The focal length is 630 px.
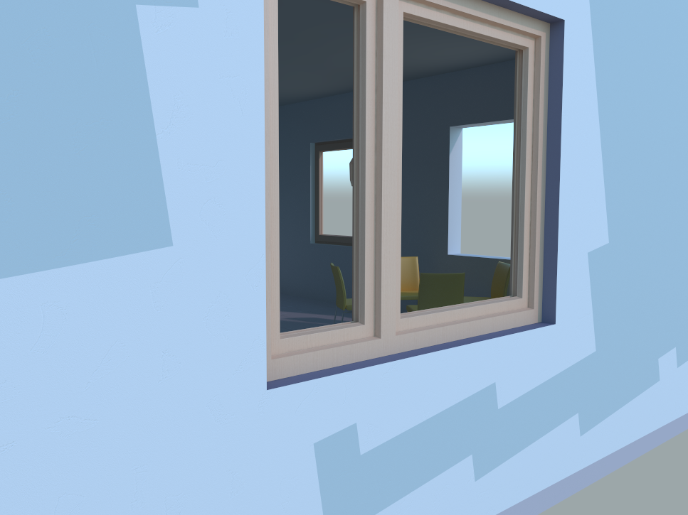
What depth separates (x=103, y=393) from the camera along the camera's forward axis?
4.71 feet

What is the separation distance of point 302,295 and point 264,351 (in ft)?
21.2

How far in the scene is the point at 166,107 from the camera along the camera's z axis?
1.49 metres

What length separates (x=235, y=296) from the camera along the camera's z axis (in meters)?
1.65

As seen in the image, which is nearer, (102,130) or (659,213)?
(102,130)

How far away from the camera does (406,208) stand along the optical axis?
6.70 m

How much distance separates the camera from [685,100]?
342 centimetres

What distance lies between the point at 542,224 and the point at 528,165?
262 mm

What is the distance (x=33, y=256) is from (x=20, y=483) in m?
0.48

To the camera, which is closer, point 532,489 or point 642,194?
point 532,489

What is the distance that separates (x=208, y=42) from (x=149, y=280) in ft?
1.98

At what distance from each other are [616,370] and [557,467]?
621 mm

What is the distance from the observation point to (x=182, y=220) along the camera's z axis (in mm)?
1536

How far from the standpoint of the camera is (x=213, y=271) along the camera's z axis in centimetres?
160

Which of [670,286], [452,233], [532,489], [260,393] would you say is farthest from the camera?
[452,233]

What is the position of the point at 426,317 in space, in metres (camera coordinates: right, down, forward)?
(0.30, 0.22, 2.29)

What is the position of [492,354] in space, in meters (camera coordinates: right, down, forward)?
(0.57, 0.37, 2.41)

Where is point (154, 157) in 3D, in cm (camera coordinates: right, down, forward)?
(-45, -24, 148)

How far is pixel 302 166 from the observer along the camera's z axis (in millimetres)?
8025

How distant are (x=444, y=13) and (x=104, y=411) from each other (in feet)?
5.64

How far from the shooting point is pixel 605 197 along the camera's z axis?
2.91m

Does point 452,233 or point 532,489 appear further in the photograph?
point 452,233

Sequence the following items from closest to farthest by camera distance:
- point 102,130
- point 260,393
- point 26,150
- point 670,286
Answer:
1. point 26,150
2. point 102,130
3. point 260,393
4. point 670,286
